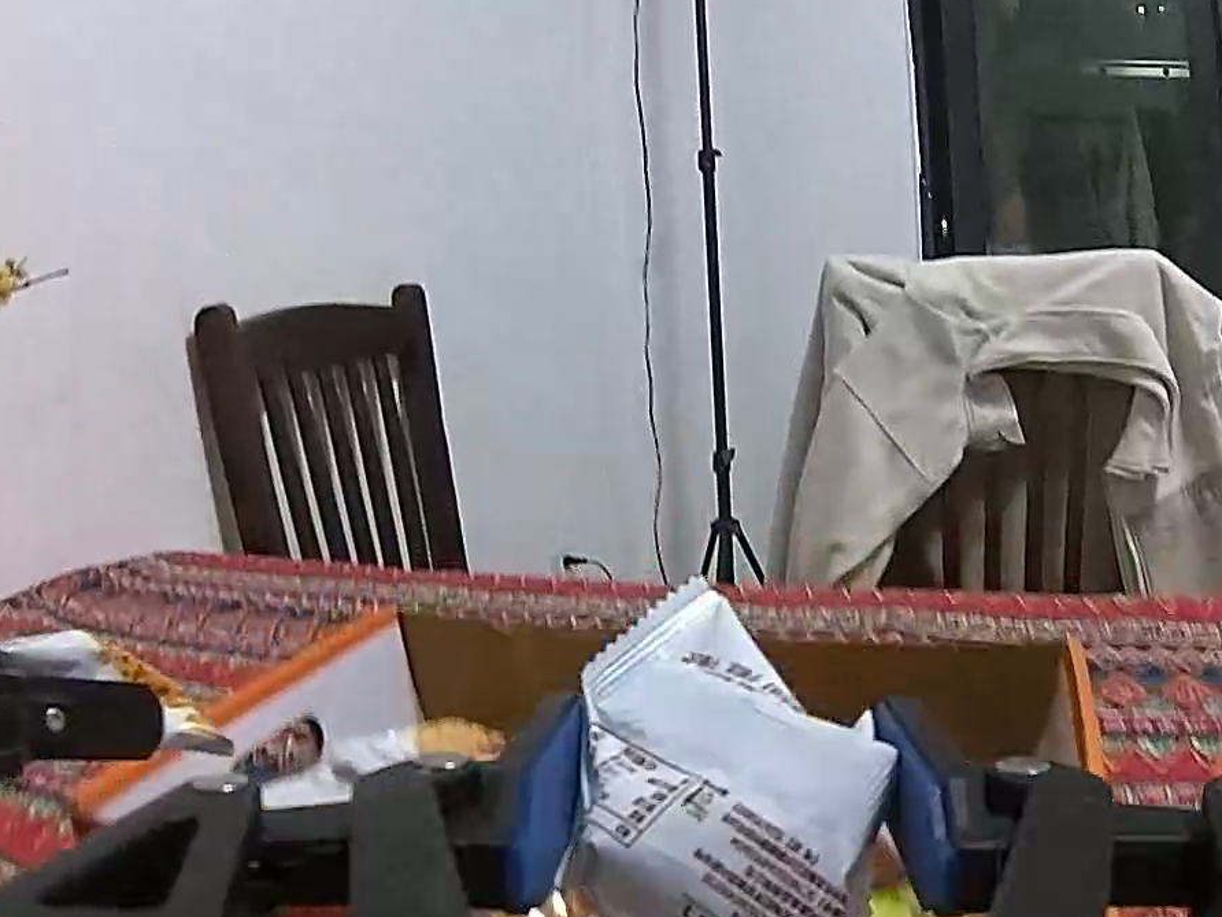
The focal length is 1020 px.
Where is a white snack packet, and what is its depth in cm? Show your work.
Pixel: (726, 828)
Opposite edges: (585, 780), (884, 799)
Size in the image = sqrt((884 - 585)^2 + (799 - 780)^2) = 300 px
Actual size ≈ 3.7 cm
Distance = focal length * actual size / size in the image = 1020 * 3.7 / 300 = 12.6 cm
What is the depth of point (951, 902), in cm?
9.4
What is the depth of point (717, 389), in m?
1.911
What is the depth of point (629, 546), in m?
1.908
